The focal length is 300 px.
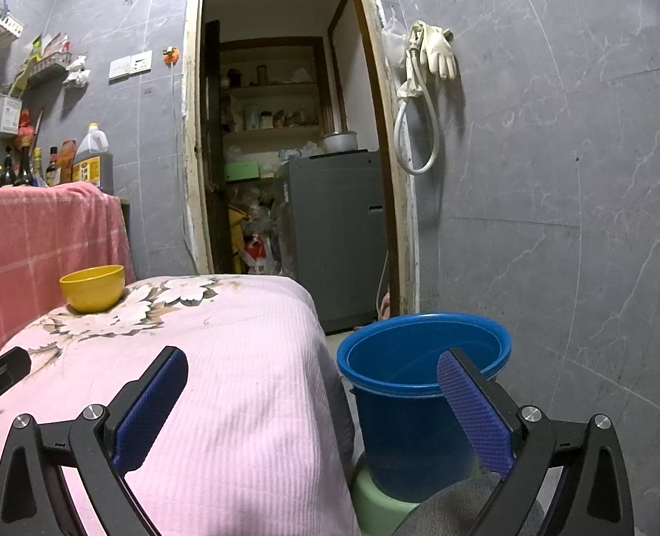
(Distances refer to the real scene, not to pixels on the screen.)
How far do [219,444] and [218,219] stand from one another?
1624 mm

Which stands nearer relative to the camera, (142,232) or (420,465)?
(420,465)

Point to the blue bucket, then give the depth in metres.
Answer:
(423, 376), 0.555 metres

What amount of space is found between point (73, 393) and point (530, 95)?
93.7 centimetres

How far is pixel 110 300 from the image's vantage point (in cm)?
42.3

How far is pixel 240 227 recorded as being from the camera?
1.788 m

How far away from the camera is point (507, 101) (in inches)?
22.86

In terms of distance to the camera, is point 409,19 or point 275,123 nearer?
point 409,19

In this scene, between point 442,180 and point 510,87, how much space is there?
44.2 centimetres

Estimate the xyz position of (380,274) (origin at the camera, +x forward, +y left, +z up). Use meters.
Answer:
(1.445, -0.248, -0.032)

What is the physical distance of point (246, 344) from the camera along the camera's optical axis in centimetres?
28.4

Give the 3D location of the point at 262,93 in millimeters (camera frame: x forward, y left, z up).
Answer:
(1982, 504, 1342)

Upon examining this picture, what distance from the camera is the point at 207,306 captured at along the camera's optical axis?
40.2cm

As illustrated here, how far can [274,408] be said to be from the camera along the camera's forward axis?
0.210 m

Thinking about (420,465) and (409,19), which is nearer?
(420,465)

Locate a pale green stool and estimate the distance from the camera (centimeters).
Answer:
(374, 496), 41.0 centimeters

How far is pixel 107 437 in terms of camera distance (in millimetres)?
54

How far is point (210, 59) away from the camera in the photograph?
4.771 feet

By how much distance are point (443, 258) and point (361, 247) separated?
45.3cm
